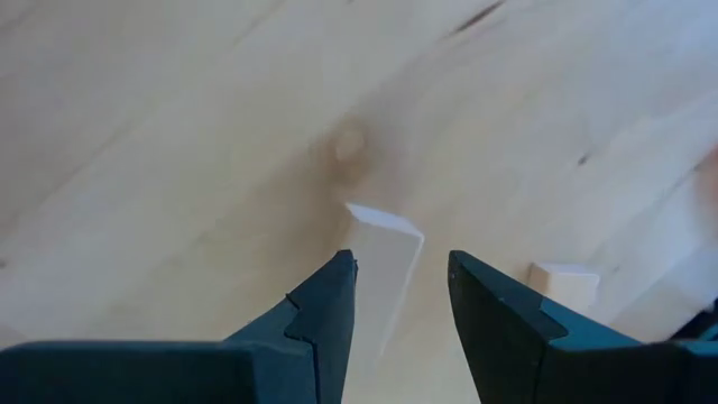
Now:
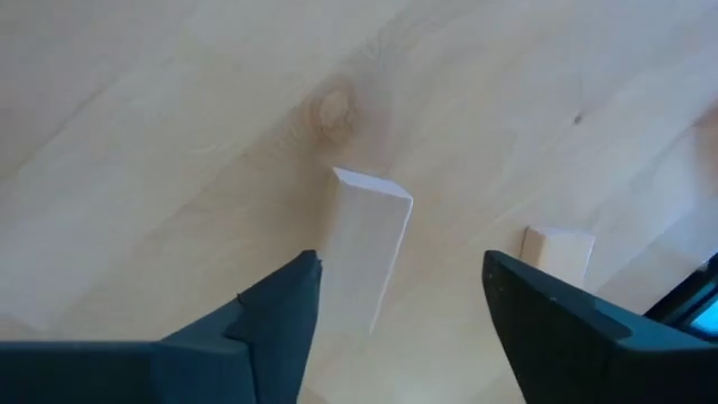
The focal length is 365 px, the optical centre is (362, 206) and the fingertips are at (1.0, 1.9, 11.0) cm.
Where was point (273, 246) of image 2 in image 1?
[284, 276]
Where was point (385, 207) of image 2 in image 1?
[396, 243]
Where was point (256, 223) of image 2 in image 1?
[270, 254]
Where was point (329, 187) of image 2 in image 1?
[342, 222]
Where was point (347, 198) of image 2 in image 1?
[359, 233]
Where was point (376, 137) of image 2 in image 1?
[388, 175]
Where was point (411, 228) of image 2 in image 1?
[420, 264]
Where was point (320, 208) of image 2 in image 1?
[332, 241]
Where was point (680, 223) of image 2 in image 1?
[683, 265]
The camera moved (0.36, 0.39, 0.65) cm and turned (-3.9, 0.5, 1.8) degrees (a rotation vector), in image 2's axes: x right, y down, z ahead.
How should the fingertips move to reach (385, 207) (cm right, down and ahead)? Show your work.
Same point in image 1: (396, 243)
Lens distortion: small
Corrected for the turn = (396, 243) rotated by (3.9, -0.5, -1.8) degrees = (393, 217)
Parallax in y = 217 - 207 = 10 px
Pixels from centre = 217 - 206 = 11 px
Depth = (focal length · move down - pixels from centre · move ahead) / parallax = (365 · 0.39 - 11 · 0.65) / 10 = (142.35 - 7.15) / 10 = 135.2 / 10 = 13.5 cm
Right of the camera = (x - centre x) · depth / focal length = (385 - 362) · 13.5 / 365 = 0.9 cm
Down from the camera = (y - centre y) · depth / focal length = (207 - 206) · 13.5 / 365 = 0.0 cm
Offset = (right, down, depth) - fingertips = (0.9, 0.0, 13.5) - (1.0, 1.9, 11.0) = (-0.1, -1.9, 2.5) cm
Between the fingers? no
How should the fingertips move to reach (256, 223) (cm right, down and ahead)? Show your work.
Same point in image 1: (270, 254)
Lens distortion: small
Corrected for the turn = (270, 254) rotated by (3.9, -0.5, -1.8) degrees = (268, 232)
Parallax in x = 268 - 256 = 12 px
Pixels from centre = 268 - 362 = -94 px
Depth = (focal length · move right - pixels from centre · move ahead) / parallax = (365 · 0.36 - (-94) · 0.65) / 12 = (131.4 - (-61.1)) / 12 = 192.5 / 12 = 16.0 cm
Right of the camera = (x - centre x) · depth / focal length = (256 - 362) · 16.0 / 365 = -4.6 cm
Down from the camera = (y - centre y) · depth / focal length = (223 - 206) · 16.0 / 365 = 0.7 cm
Offset = (right, down, depth) - fingertips = (-4.6, 0.7, 16.0) - (1.0, 1.9, 11.0) = (-5.6, -1.2, 5.0) cm
Between the fingers? no
